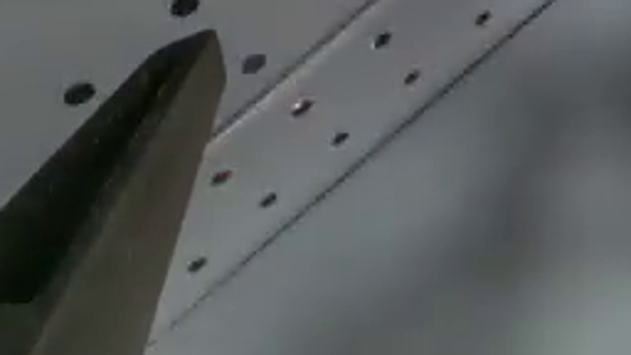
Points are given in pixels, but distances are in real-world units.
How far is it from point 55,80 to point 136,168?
5.8cm

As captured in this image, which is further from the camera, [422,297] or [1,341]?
[422,297]

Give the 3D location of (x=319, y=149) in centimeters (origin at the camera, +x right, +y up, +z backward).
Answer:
(0.2, 0.8, -21.1)

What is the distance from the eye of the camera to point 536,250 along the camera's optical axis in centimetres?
19.9

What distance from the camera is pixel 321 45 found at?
18.3 cm

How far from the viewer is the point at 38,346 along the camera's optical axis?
83 mm

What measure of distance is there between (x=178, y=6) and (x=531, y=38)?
104mm

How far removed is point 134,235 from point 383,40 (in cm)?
10.8

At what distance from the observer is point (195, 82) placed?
0.397 ft

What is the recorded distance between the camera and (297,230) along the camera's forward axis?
0.224 m

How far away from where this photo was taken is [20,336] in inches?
3.28

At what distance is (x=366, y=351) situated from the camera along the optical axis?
20.7 centimetres

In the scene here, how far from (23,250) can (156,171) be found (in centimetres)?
2.0

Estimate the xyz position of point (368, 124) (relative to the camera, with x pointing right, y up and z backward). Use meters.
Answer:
(0.014, 0.014, -0.216)

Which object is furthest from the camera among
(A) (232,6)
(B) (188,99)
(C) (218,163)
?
(C) (218,163)

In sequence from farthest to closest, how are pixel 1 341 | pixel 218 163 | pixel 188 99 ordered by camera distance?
pixel 218 163
pixel 188 99
pixel 1 341

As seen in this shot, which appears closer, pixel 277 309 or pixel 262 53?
pixel 262 53

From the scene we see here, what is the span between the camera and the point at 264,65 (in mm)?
178

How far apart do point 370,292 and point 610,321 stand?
0.061m

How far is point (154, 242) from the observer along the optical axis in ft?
0.357

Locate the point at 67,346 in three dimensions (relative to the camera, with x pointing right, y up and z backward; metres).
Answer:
(-0.024, -0.017, -0.088)

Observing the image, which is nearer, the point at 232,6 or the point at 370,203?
the point at 232,6
